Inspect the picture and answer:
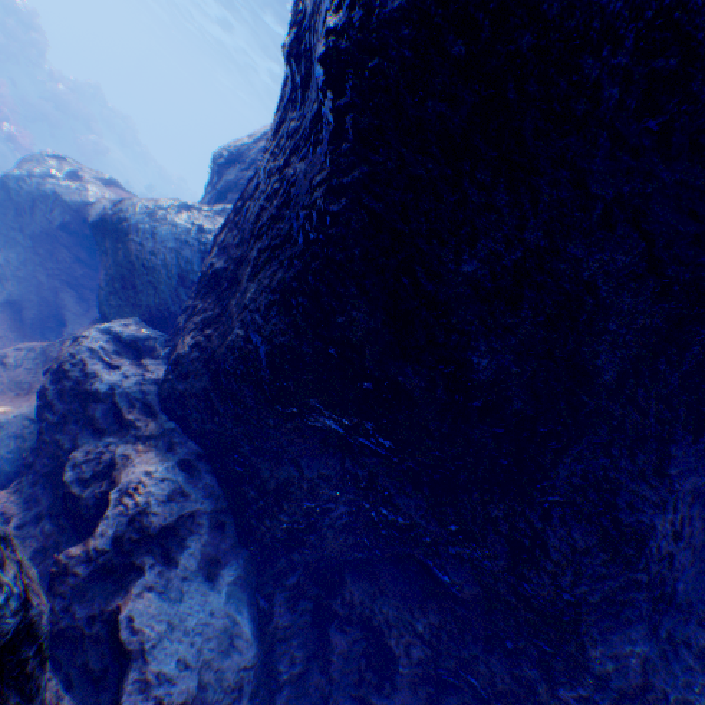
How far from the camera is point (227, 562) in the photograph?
364cm

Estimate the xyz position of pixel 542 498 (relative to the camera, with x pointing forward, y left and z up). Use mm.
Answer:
(2655, -1075, -823)

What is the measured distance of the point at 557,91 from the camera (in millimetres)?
1627

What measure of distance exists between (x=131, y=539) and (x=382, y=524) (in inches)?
68.0

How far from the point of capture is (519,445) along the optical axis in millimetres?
2547

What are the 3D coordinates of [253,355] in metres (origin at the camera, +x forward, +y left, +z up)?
(3.00, 0.65, -0.01)

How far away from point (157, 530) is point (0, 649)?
1.81 metres

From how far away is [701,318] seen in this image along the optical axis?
75.7 inches

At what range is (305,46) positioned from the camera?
7.86ft

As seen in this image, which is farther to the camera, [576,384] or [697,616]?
[697,616]

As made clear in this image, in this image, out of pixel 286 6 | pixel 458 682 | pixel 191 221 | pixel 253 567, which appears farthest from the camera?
pixel 286 6

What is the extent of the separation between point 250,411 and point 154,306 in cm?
252

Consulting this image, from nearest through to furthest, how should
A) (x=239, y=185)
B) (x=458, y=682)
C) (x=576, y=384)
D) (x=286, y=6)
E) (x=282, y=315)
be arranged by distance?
(x=576, y=384) < (x=282, y=315) < (x=458, y=682) < (x=239, y=185) < (x=286, y=6)

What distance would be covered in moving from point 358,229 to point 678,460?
6.56 feet

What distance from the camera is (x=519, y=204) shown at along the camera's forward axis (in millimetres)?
1912

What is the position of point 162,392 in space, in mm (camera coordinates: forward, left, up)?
(3952, 1619, -334)

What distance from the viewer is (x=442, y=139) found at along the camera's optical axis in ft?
6.12

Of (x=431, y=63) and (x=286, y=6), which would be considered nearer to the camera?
(x=431, y=63)

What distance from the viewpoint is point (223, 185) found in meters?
6.63

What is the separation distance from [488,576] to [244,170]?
18.8 feet

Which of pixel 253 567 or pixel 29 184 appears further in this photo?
pixel 29 184

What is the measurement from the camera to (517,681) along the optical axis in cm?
307

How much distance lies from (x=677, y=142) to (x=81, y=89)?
117 ft
